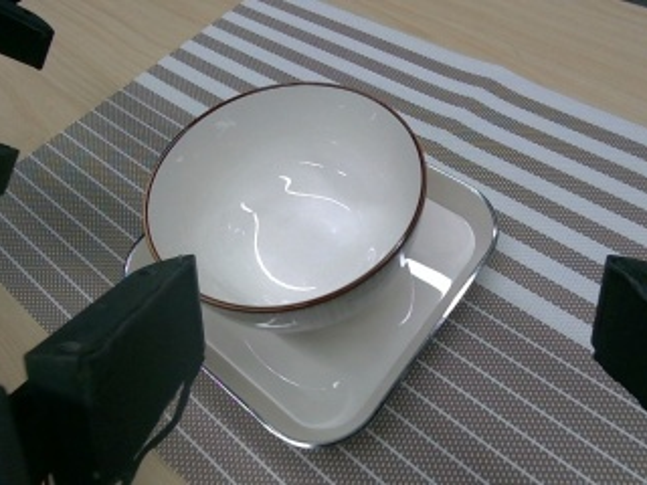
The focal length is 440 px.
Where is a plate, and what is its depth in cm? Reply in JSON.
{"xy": [314, 378], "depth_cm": 20.3}
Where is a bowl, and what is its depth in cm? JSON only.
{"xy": [304, 156], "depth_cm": 21.5}
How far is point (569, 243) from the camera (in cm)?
23.0
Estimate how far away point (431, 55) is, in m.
0.32
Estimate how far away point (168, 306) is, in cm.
7.5
